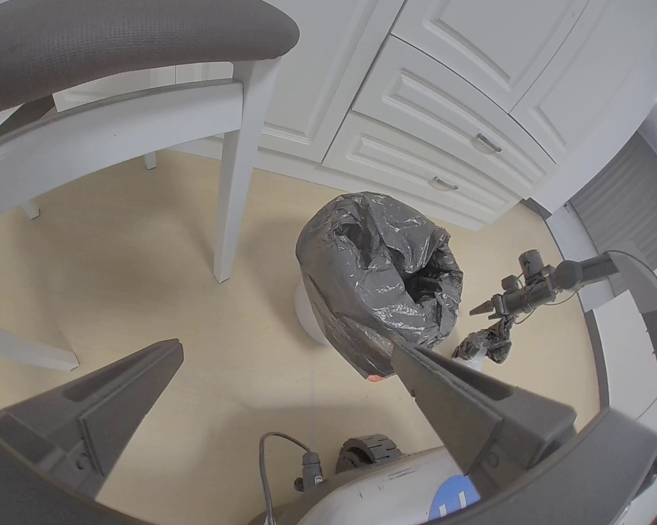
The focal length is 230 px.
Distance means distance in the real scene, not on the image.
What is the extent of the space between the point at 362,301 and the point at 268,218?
0.375 m

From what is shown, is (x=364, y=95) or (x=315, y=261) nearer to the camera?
(x=315, y=261)

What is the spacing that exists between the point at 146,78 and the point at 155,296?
1.586 ft

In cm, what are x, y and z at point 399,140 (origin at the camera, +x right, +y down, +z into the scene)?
(19.2, -30.6, 55.2)

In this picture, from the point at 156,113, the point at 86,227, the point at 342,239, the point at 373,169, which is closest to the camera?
the point at 156,113

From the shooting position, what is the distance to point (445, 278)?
1.203 feet

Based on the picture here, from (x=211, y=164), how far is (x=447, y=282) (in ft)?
2.030

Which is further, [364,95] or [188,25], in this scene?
[364,95]

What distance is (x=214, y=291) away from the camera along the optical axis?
0.426 metres

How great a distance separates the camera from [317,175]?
65.3cm

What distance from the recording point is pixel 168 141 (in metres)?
0.117

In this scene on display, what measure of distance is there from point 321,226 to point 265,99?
17.1 cm

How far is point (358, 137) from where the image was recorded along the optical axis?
53.9cm

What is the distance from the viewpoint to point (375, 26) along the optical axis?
0.306 meters

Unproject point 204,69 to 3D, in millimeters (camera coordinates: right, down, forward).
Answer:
(-246, -398, 338)

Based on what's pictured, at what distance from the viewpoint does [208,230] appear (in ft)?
1.552

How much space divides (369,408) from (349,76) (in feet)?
2.253

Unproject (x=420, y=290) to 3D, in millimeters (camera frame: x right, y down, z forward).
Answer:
(142, 44, 358)

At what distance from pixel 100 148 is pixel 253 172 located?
22.16 inches

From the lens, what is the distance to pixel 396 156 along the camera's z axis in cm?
59.7

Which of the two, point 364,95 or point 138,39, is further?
point 364,95

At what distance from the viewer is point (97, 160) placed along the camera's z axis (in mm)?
85

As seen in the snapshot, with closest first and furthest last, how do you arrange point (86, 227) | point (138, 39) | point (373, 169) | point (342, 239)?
point (138, 39) → point (342, 239) → point (86, 227) → point (373, 169)
